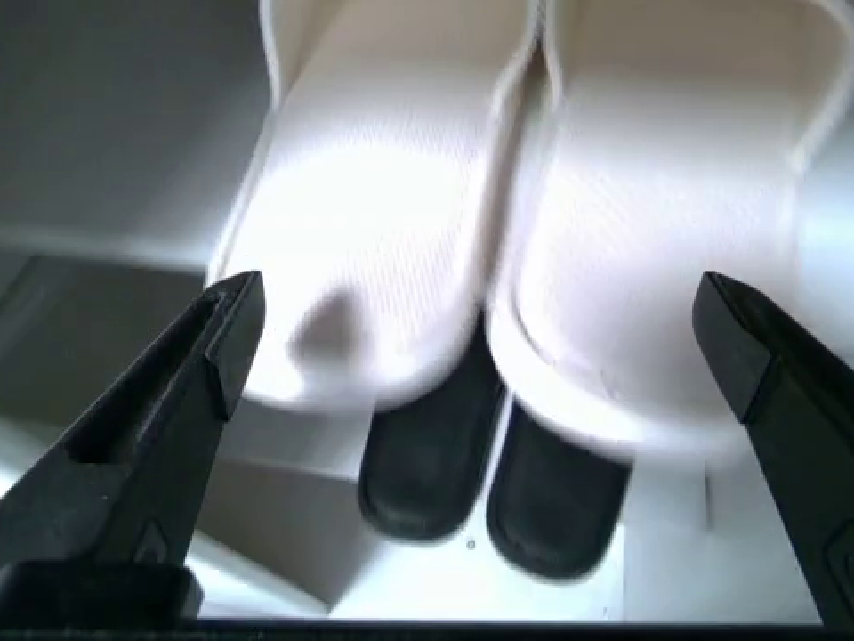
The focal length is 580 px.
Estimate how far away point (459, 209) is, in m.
0.166
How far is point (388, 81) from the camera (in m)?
0.190
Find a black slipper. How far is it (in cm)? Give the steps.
Location: (559, 488)
Edge pixels: (530, 570), (571, 445)
Apparent size = sqrt((571 - 530)^2 + (570 - 445)^2) = 132 px
Actual size: about 8.2 cm
Depth = focal length * actual size / apparent size = 580 * 8.2 / 132 = 36.0 cm
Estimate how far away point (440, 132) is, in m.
0.181
